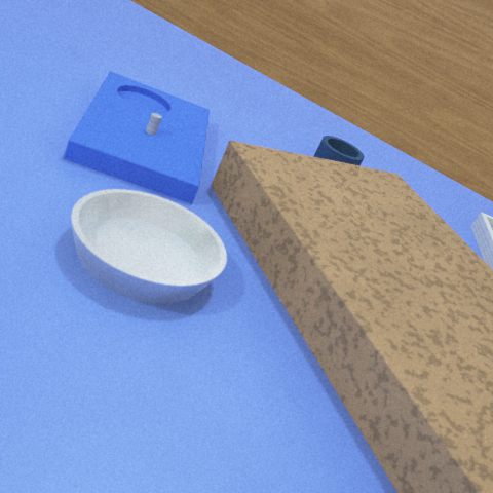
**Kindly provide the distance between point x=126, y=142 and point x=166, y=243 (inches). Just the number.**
3.3

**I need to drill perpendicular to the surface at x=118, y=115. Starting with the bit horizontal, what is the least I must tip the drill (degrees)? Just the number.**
90

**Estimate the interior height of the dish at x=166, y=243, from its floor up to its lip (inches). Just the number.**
0.5

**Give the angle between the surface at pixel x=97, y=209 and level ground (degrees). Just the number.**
69

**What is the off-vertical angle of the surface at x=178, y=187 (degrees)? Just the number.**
0

